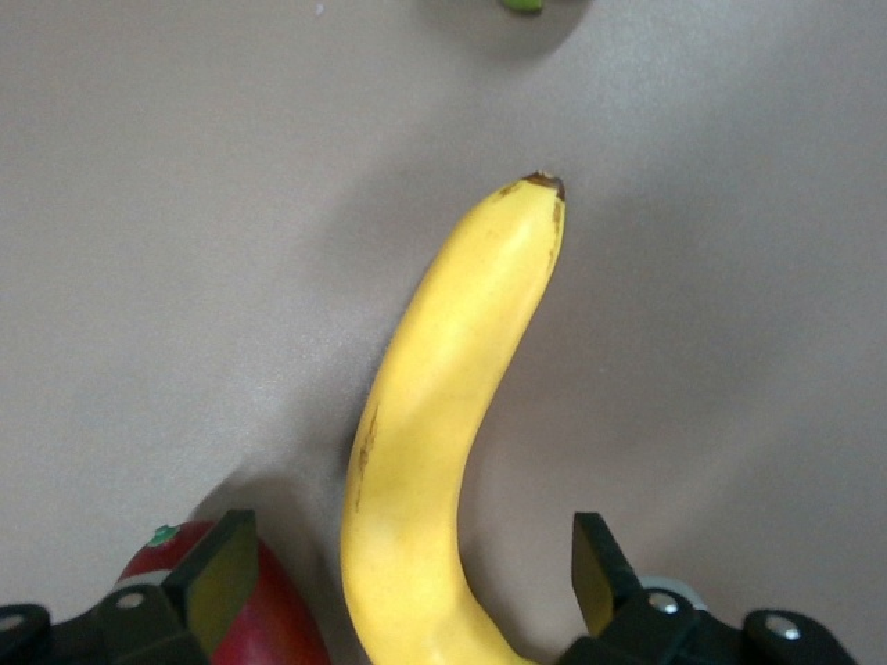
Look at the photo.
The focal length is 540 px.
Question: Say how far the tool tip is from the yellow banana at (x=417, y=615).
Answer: 2.5 cm

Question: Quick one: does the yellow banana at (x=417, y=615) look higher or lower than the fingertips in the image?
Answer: lower

